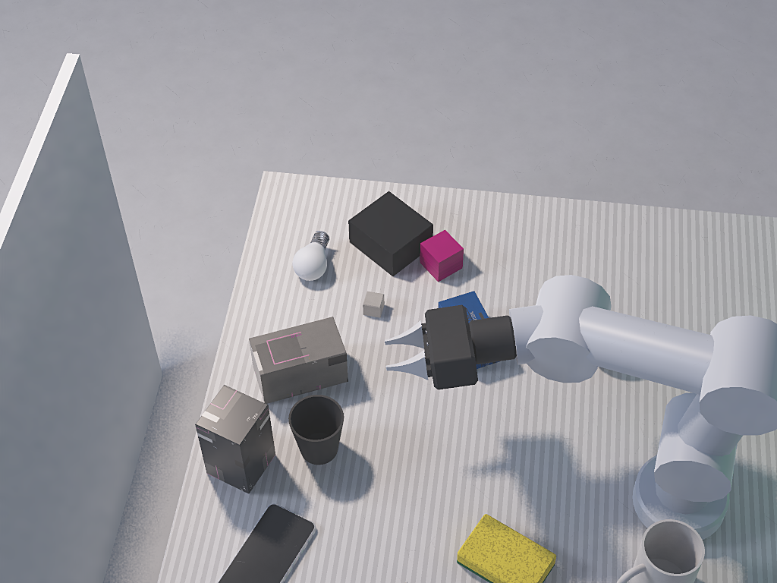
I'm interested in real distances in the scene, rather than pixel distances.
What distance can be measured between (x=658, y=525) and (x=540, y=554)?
15.8cm

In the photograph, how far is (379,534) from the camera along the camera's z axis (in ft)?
5.636

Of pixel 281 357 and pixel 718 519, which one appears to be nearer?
pixel 718 519

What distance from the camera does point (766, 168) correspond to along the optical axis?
301.9 cm

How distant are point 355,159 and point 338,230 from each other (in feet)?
3.361

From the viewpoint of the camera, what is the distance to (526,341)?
1.623 meters

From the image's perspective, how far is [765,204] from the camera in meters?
2.949

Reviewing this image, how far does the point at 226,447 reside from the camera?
1680mm

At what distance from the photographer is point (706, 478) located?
1585 mm

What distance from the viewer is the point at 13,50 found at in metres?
3.290

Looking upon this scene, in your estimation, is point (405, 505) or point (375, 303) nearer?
point (405, 505)

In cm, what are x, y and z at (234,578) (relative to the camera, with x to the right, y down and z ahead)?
(-20.0, 37.0, 167.2)

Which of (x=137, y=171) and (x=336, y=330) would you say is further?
(x=137, y=171)

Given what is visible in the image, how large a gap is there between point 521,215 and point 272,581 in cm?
72.8

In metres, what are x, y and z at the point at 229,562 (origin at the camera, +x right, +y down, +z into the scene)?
(-0.208, 0.354, 1.695)

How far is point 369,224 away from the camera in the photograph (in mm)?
1980

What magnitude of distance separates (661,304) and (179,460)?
3.498 feet
